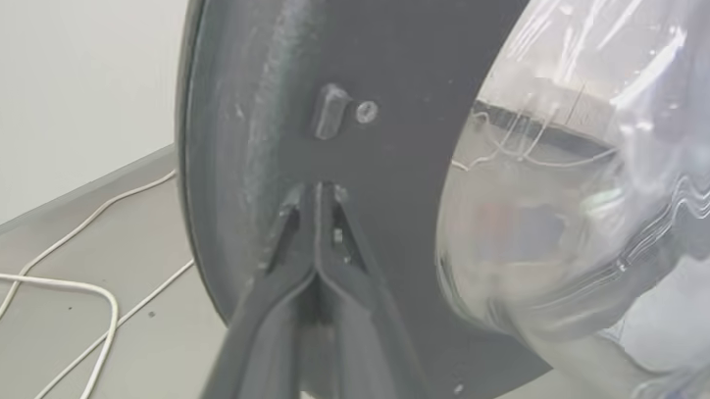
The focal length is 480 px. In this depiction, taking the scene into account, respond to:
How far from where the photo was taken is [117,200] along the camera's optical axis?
3.108ft

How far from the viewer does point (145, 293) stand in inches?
30.42

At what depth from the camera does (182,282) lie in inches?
31.25

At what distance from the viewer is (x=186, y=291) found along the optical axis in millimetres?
777

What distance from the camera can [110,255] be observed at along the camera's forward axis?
32.88 inches

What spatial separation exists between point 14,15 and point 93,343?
0.463 meters

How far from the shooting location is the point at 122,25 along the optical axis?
68.6 centimetres

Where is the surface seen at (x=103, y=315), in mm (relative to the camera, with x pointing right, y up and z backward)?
(-387, -178, -734)

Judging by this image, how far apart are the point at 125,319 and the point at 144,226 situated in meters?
0.214

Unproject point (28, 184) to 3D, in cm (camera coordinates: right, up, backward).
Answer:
(-49.1, 2.1, -69.9)

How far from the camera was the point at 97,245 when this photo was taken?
853 millimetres

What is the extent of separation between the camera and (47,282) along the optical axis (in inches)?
30.49

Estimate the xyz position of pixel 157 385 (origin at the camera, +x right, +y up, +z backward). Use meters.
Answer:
(-0.268, -0.252, -0.655)

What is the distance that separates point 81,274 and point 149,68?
0.364m

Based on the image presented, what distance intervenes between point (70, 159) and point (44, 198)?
0.238 ft

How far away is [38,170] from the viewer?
700 mm

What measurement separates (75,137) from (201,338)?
36.4cm

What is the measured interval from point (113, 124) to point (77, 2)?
0.670ft
